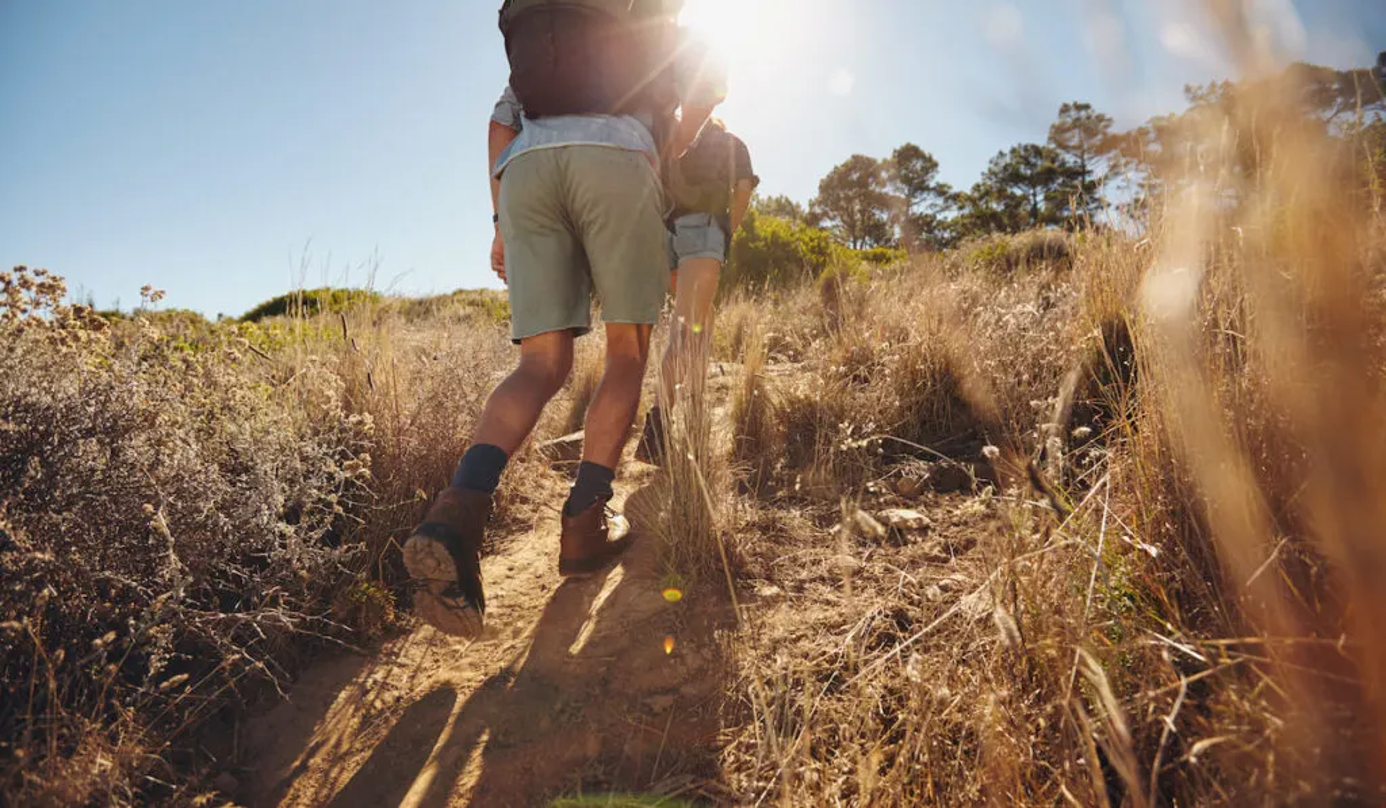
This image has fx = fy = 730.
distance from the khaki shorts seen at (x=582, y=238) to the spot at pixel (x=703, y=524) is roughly 2.4 feet
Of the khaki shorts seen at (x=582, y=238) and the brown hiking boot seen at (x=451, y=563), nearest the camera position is the brown hiking boot.
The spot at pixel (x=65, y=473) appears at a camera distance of 4.3 feet.
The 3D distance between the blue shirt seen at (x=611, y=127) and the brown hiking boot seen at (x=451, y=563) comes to 3.3 feet.
